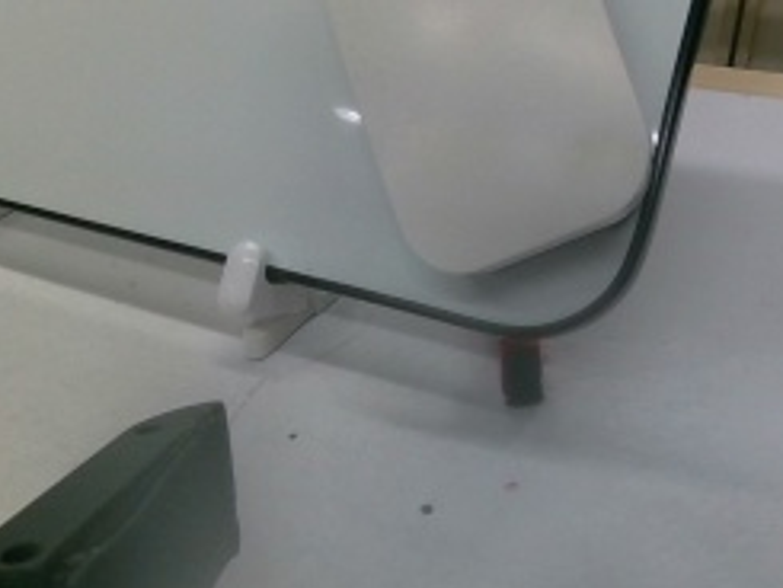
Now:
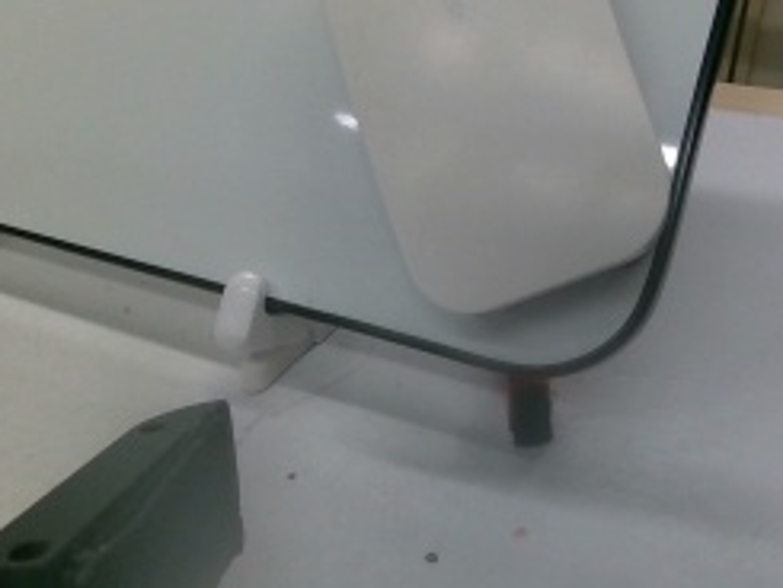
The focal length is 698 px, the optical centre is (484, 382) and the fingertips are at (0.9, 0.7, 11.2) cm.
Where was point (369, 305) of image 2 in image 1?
[366, 271]
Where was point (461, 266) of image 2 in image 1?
[454, 227]
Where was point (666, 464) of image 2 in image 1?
[653, 423]
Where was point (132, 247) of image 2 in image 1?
[137, 222]
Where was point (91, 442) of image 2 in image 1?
[100, 406]
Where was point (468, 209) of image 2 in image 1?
[459, 174]
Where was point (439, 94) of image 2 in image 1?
[431, 67]
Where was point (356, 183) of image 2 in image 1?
[353, 159]
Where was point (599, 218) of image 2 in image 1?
[583, 180]
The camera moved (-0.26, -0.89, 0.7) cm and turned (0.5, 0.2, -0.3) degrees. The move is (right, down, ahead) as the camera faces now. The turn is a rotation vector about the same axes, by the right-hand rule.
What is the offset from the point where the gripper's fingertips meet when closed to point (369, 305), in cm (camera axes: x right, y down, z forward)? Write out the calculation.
In image 1: (366, 271)
Lens distortion: small
Without the rotation = (366, 271) rotated by (-0.5, -0.2, 0.3) degrees = (364, 277)
Shift in y = 277 - 305 = -28 px
Pixels from centre = 277 - 382 = -105 px
Depth = (focal length * move down - pixels from centre * move ahead) / shift = (698 * (-0.89) - (-105) * 0.7) / (-28) = (-621.22 - (-73.5)) / (-28) = -547.72 / (-28) = 19.6 cm
Right of the camera = (x - centre x) * depth / focal length = (369 - 484) * 19.6 / 698 = -3.2 cm
Down from the camera = (y - centre y) * depth / focal length = (305 - 382) * 19.6 / 698 = -2.2 cm
Offset = (right, down, depth) - fingertips = (-3.2, -2.2, 19.6) - (0.9, 0.7, 11.2) = (-4.1, -2.9, 8.4) cm
Between the fingers? no
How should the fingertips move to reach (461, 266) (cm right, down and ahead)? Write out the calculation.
In image 1: (454, 227)
Lens distortion: small
Without the rotation = (454, 227) rotated by (-0.5, -0.2, 0.3) degrees = (452, 233)
Shift in y = 233 - 266 = -33 px
Pixels from centre = 233 - 382 = -149 px
Depth = (focal length * move down - pixels from centre * move ahead) / shift = (698 * (-0.89) - (-149) * 0.7) / (-33) = (-621.22 - (-104.3)) / (-33) = -516.92 / (-33) = 15.7 cm
Right of the camera = (x - centre x) * depth / focal length = (461 - 484) * 15.7 / 698 = -0.5 cm
Down from the camera = (y - centre y) * depth / focal length = (266 - 382) * 15.7 / 698 = -2.6 cm
Offset = (right, down, depth) - fingertips = (-0.5, -2.6, 15.7) - (0.9, 0.7, 11.2) = (-1.4, -3.3, 4.5) cm
Between the fingers? no
